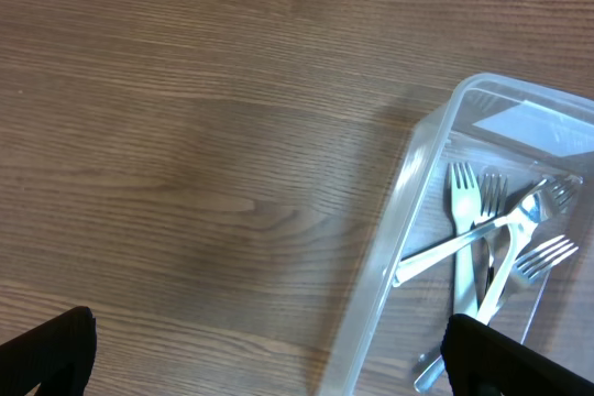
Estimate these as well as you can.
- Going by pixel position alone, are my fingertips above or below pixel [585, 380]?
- above
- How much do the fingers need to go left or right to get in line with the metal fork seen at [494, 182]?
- right 20.4 cm
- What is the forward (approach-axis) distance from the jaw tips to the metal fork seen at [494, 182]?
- about 22.9 cm
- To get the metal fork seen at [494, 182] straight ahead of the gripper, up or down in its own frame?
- down
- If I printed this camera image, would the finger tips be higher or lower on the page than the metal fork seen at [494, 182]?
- lower
